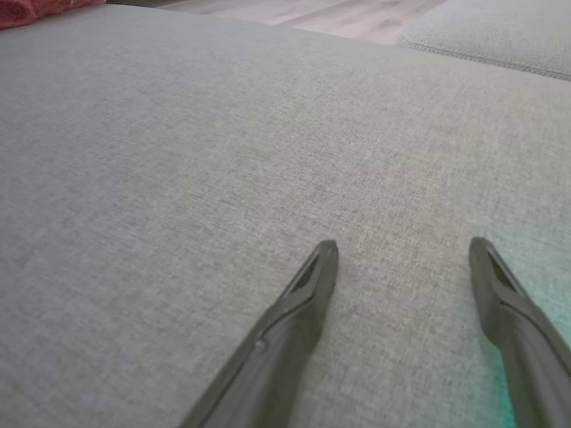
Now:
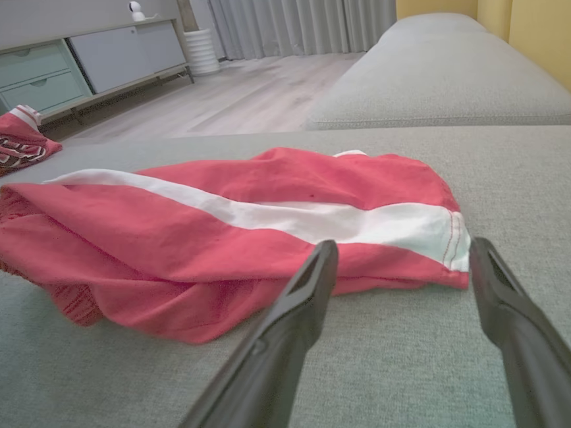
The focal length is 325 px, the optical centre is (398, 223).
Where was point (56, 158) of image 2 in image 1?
[82, 10]
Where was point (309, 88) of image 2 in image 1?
[401, 12]
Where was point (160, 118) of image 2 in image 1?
[241, 9]
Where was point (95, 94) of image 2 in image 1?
out of view
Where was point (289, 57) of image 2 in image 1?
out of view
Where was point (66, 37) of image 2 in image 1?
out of view
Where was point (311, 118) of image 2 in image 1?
[406, 37]
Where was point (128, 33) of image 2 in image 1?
out of view
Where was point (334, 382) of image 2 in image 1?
out of view
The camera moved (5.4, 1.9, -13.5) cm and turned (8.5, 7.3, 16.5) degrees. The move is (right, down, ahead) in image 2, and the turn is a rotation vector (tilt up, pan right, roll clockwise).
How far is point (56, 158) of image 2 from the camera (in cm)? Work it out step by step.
In image 1: (82, 10)
Lens distortion: too large to triangulate
Depth ≈ 44.9 cm
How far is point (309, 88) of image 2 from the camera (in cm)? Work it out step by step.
In image 1: (401, 12)
Lens distortion: small
With the camera's turn undone = (401, 12) rotated by (-8.5, -7.3, -16.5) degrees = (311, 84)
Disparity in y = 84 - 88 = -4 px, too small to triangulate
Depth ≈ 225.4 cm
